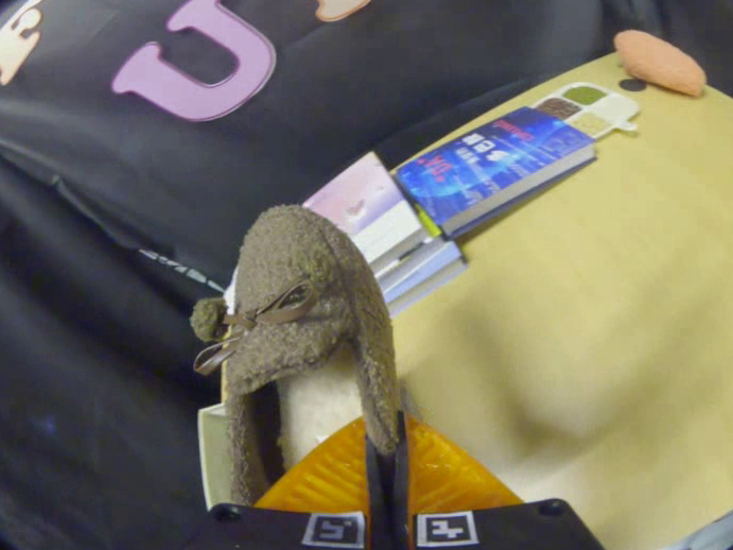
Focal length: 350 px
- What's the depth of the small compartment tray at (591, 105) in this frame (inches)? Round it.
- 18 in.
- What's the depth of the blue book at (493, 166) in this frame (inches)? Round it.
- 18 in.
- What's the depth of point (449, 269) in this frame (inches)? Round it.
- 18 in.
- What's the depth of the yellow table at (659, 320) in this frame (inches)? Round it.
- 11 in.
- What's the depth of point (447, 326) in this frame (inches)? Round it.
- 17 in.
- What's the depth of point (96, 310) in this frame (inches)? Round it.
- 24 in.
